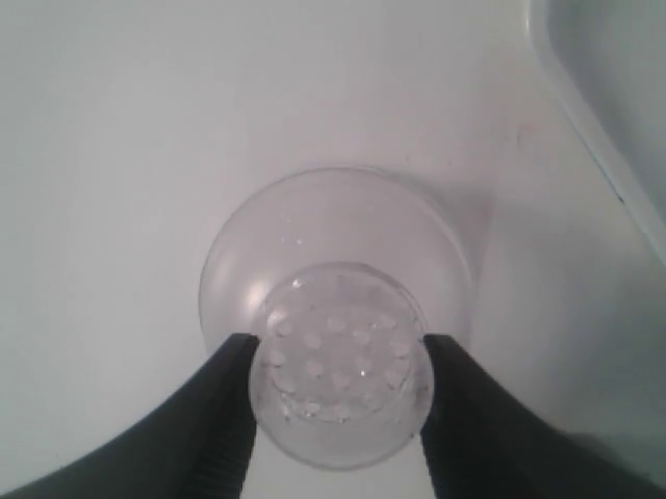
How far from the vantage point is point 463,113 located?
0.19 meters

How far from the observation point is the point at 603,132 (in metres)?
0.19

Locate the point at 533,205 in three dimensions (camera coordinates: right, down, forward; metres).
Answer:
(0.077, -0.008, 0.197)

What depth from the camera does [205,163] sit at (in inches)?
7.35

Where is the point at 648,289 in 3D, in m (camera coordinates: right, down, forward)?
(0.123, 0.024, 0.200)

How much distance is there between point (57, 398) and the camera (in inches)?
7.59

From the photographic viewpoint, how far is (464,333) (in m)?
0.20

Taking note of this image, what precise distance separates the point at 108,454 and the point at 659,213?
0.656ft

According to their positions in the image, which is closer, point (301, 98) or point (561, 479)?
point (561, 479)

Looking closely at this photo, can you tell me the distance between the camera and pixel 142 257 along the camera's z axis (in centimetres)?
18.9

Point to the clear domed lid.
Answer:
(334,238)

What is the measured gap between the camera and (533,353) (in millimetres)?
204

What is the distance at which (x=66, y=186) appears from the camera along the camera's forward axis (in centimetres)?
18.4

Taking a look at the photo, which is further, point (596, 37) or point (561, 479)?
point (596, 37)

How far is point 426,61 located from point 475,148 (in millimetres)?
37

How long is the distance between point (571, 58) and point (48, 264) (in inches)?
7.99

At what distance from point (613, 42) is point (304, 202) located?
126 millimetres
